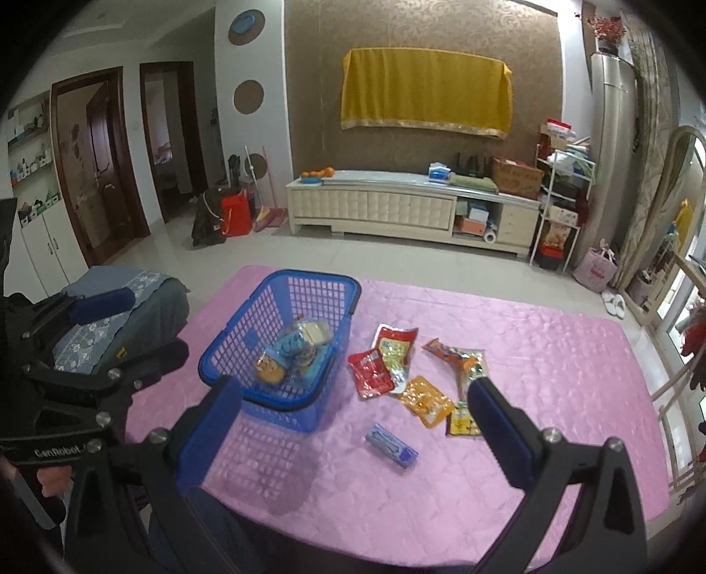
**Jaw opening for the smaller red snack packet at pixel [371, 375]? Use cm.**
5.6

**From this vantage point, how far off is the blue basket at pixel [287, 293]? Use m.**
0.487

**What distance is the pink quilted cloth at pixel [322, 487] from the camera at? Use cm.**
29.0

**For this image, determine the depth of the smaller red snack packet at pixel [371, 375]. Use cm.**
42.8

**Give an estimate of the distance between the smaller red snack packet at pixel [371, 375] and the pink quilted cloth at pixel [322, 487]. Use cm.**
19.6

